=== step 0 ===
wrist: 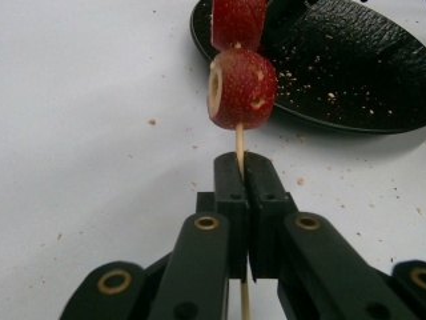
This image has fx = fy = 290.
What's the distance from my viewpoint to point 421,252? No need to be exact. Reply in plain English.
The camera is 15 cm from point 421,252.

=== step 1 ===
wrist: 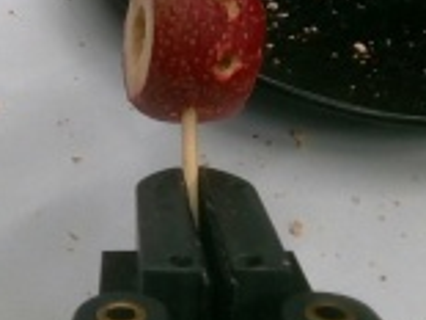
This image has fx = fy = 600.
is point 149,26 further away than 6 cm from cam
yes

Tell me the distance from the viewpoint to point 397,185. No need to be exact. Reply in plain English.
19 cm from the camera.

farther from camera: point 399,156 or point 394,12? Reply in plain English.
Point 394,12, by depth.

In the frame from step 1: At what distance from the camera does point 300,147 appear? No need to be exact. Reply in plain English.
20 cm or so.

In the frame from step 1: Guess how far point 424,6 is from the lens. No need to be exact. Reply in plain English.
Roughly 25 cm from the viewpoint.

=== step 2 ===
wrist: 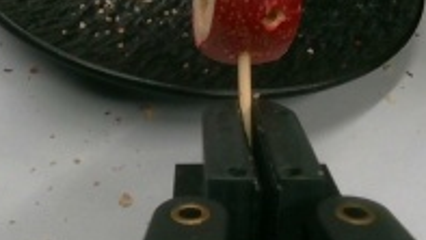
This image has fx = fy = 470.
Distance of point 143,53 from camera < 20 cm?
yes

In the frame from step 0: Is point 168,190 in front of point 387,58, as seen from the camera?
yes

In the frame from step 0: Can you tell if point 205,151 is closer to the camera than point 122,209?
no

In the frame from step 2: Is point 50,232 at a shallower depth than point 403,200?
yes

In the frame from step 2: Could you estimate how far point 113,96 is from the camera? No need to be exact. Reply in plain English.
About 17 cm from the camera.

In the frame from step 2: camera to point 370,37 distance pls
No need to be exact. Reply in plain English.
That's 19 cm.

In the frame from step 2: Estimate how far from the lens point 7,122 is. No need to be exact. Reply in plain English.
It's roughly 16 cm from the lens.

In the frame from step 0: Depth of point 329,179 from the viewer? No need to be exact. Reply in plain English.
Close to 18 cm.

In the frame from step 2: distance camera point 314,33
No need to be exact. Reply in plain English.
About 19 cm from the camera.

